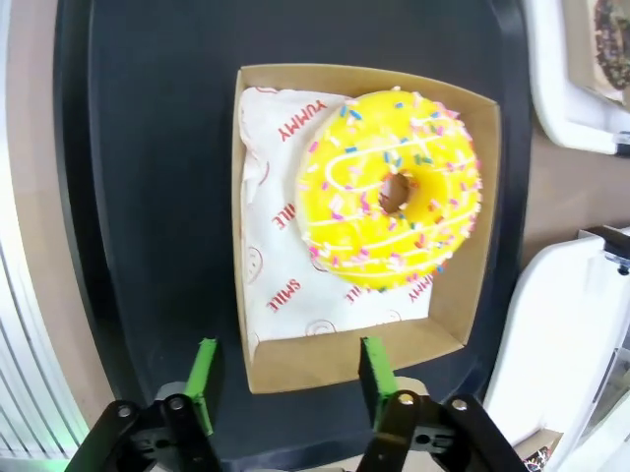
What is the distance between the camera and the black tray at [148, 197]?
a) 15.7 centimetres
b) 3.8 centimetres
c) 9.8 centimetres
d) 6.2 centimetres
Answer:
a
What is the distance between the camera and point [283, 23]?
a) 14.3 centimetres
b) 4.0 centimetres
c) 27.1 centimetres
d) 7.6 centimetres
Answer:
a
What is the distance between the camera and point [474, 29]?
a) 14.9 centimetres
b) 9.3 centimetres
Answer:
a
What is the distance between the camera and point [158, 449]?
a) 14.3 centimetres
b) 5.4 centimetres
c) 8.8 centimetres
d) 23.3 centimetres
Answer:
c
